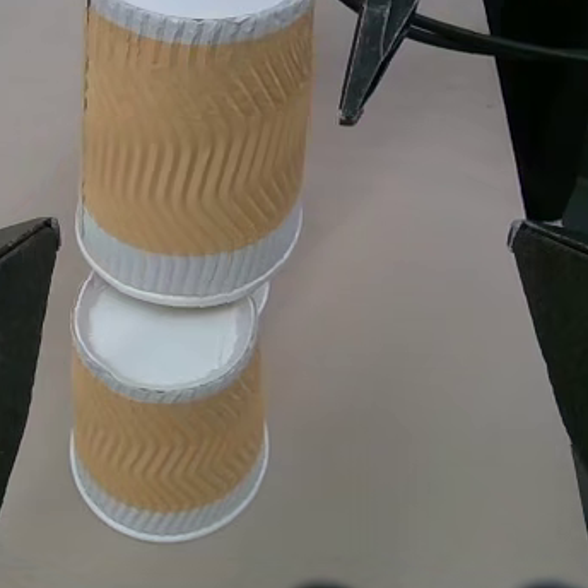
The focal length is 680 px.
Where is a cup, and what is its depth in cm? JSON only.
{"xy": [199, 77], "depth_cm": 13.2}
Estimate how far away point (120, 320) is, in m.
0.169
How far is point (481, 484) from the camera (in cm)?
23.2
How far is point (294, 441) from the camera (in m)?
0.238
